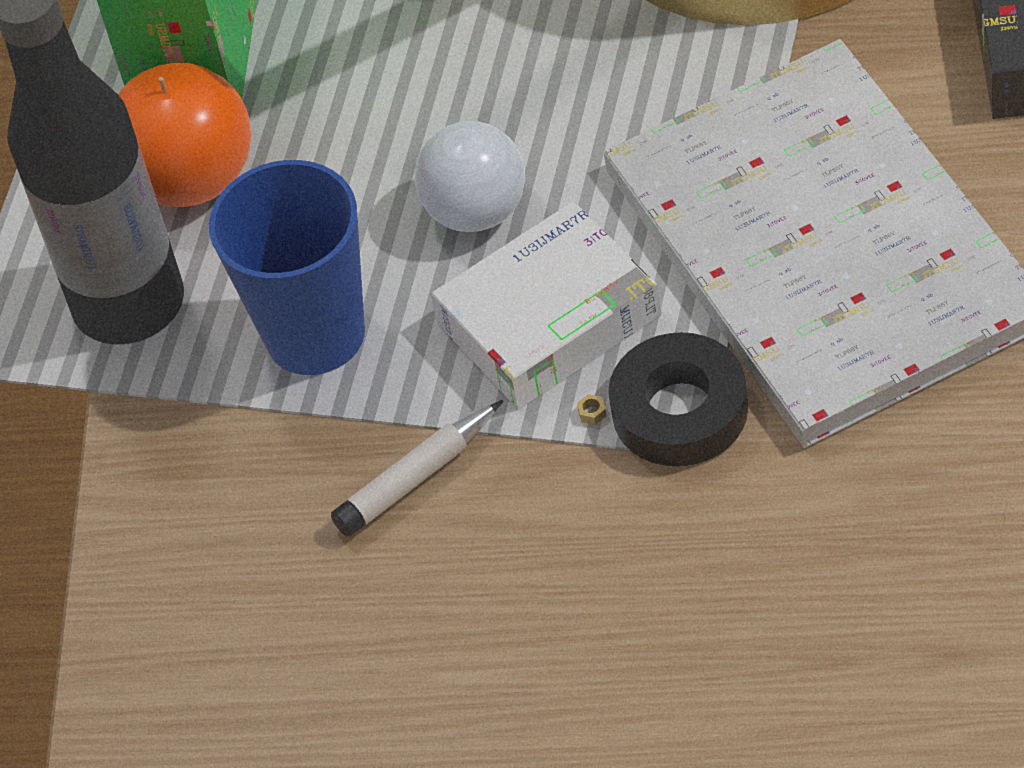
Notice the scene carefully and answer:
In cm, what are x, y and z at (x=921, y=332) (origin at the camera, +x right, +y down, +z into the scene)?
(20.1, -2.5, 170.9)

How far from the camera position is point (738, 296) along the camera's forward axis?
5.693 feet

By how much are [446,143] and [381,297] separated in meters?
0.086

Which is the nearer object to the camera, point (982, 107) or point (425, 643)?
point (425, 643)

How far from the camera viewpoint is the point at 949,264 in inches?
68.15

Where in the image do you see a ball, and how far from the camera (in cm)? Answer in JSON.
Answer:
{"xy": [469, 176], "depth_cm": 175.6}

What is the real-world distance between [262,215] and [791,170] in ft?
0.891

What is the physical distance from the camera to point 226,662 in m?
1.667

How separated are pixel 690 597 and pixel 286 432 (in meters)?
0.229

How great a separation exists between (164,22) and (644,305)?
294mm

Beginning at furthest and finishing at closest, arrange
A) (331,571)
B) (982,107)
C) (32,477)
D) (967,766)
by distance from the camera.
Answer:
(32,477)
(982,107)
(331,571)
(967,766)

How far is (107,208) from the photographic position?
1699mm

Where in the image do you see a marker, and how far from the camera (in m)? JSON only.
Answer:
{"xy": [409, 472], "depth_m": 1.699}

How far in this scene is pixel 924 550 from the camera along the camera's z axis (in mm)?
1656

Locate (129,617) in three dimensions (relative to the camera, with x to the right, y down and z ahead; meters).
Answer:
(-0.185, 0.113, 1.688)

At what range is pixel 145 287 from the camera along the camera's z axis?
5.761 feet

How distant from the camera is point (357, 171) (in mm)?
1833

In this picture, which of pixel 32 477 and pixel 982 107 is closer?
pixel 982 107

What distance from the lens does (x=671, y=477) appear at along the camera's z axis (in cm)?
169.8
